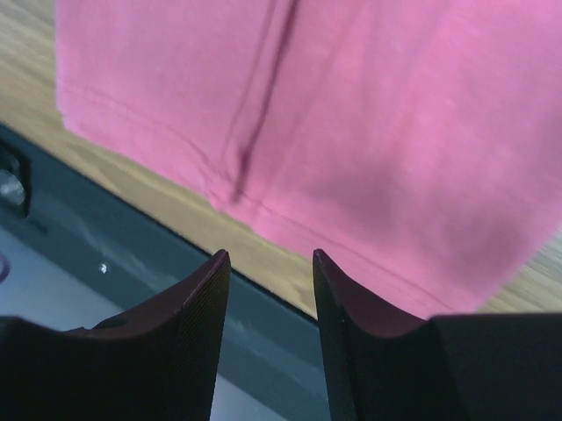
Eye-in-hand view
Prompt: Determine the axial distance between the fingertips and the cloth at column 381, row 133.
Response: 1.7 inches

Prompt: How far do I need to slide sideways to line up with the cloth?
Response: 2.0 inches right

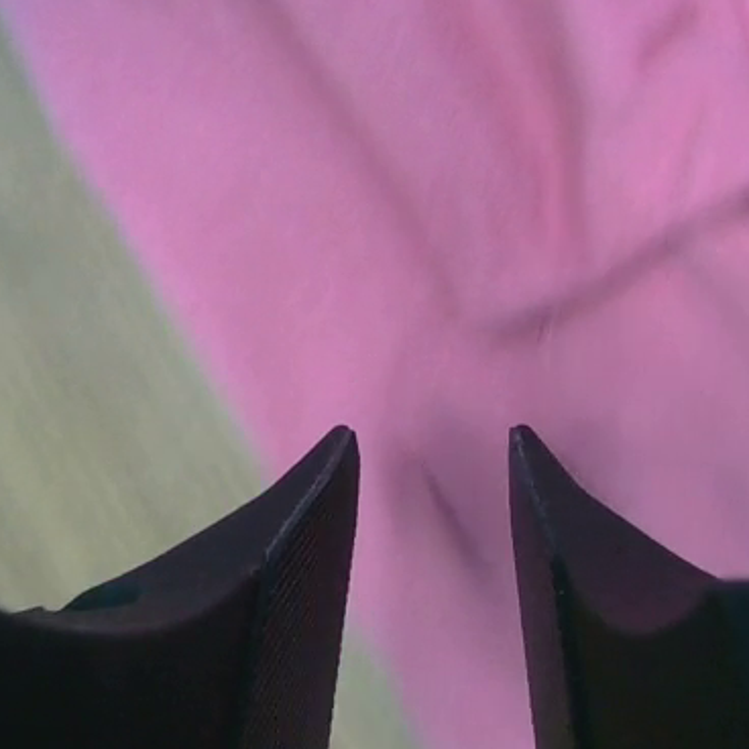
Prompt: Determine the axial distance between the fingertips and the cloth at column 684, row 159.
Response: 1.9 inches

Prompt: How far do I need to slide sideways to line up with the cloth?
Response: 2.0 inches right

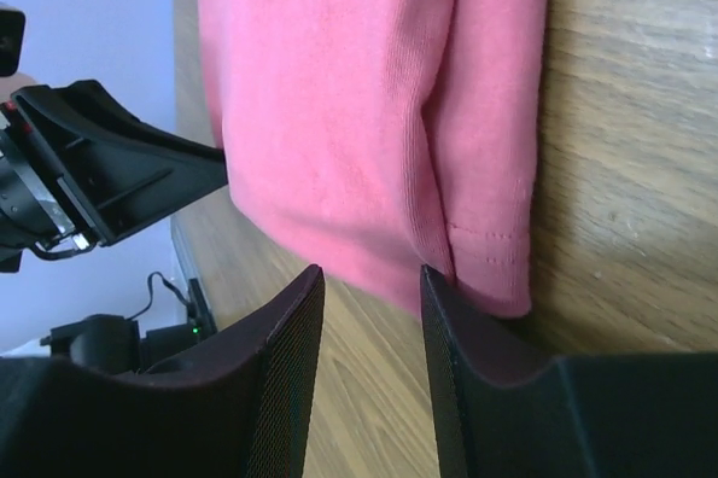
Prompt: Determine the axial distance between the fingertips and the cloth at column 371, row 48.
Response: 1.6 inches

